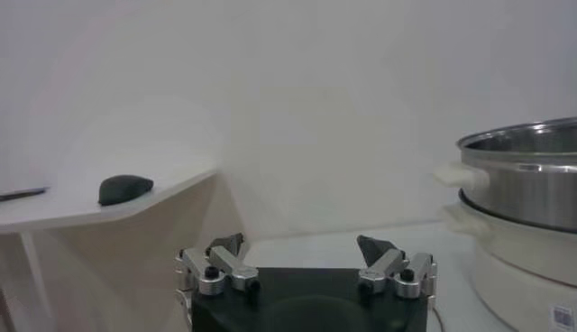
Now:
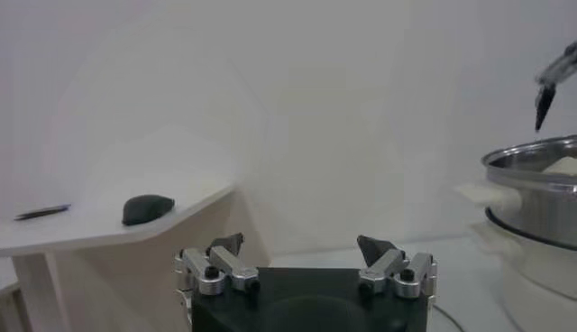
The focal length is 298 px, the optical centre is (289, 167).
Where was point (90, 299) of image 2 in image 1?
[70, 282]
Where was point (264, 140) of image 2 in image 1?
[247, 122]
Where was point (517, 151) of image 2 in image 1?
[491, 135]
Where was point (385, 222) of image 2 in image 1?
[366, 206]
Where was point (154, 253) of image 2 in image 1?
[135, 237]
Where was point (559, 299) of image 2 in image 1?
[520, 275]
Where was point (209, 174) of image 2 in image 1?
[191, 157]
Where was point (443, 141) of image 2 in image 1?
[423, 126]
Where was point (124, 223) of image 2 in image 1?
[100, 203]
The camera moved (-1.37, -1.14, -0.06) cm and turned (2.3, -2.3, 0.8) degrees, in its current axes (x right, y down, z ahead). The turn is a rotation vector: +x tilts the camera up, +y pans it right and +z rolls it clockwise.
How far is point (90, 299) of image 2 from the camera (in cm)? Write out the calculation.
In image 1: (70, 282)
Lens distortion: small
Without the rotation = (70, 282) rotated by (-2.3, 2.3, -0.8) degrees = (86, 295)
Shift in x = 86 - 90 = -4 px, too small to triangulate
Estimated depth ≈ 95.8 cm
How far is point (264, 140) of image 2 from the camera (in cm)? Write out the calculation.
In image 1: (247, 122)
Lens distortion: small
Without the rotation = (247, 122) rotated by (-2.3, 2.3, -0.8) degrees = (259, 135)
Shift in x = 259 - 264 = -5 px, too small to triangulate
Estimated depth ≈ 73.3 cm
